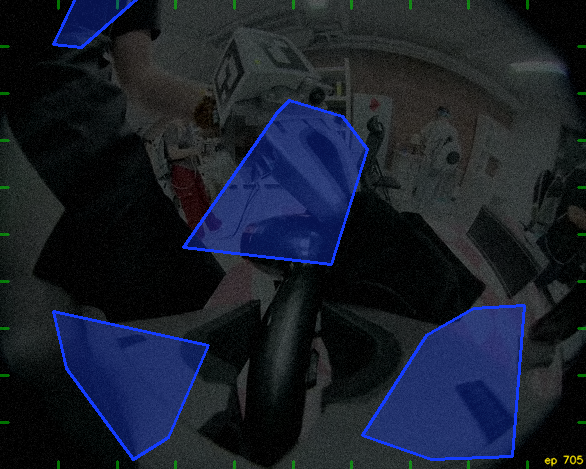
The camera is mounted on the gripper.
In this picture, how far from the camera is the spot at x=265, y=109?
about 8.7 centimeters
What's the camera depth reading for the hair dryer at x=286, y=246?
about 11.4 centimeters
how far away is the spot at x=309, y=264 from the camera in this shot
about 10.9 centimeters
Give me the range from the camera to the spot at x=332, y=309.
about 9.0 centimeters
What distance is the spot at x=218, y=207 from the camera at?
about 230.0 centimeters
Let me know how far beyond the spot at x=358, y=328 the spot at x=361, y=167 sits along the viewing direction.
about 127.6 centimeters
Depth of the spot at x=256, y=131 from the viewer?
about 9.2 centimeters
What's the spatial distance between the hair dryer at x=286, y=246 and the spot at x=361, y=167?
about 161.9 centimeters
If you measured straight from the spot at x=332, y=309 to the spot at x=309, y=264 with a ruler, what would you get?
about 3.9 centimeters
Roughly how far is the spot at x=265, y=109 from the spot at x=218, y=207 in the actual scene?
about 258.6 centimeters
